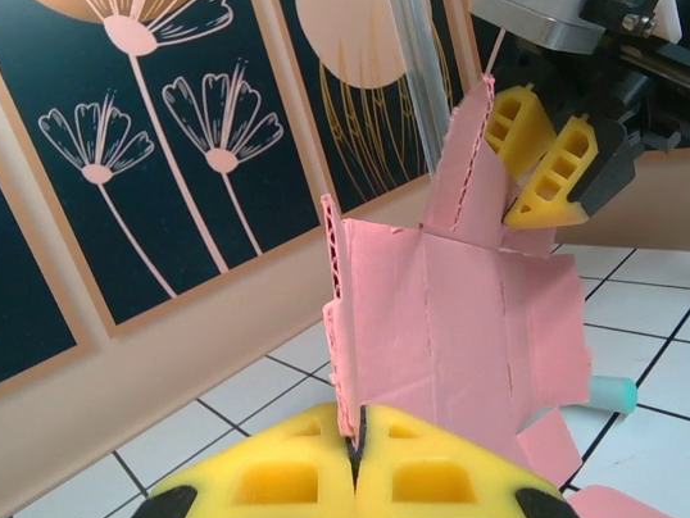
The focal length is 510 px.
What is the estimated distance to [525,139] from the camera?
0.808 feet

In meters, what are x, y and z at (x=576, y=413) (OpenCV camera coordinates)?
(0.185, 0.123, 0.404)

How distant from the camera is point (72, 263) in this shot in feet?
1.777

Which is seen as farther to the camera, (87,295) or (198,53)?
(198,53)

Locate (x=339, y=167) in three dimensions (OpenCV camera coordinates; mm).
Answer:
(-9, -138, 760)

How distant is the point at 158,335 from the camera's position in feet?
1.984

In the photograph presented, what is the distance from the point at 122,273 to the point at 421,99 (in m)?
0.549

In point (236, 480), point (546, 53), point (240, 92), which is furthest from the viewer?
point (240, 92)

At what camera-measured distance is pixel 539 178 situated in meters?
0.240

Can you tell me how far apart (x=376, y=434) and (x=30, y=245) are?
21.54 inches

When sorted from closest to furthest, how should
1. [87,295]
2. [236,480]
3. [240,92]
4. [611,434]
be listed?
[236,480]
[611,434]
[87,295]
[240,92]

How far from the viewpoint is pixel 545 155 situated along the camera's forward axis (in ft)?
0.784

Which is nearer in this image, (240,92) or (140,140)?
(140,140)

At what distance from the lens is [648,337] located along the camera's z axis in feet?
1.534

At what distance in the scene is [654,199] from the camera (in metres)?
0.650

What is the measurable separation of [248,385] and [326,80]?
43.9 centimetres

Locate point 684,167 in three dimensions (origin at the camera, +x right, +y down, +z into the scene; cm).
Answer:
(41.7, -11.3, 61.2)

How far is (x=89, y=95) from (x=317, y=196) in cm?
31.9

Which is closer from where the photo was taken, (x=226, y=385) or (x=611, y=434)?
(x=611, y=434)

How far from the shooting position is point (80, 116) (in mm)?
536

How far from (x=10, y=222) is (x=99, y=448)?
0.847ft

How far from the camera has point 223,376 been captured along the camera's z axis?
25.29 inches

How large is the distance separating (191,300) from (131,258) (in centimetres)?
9.0
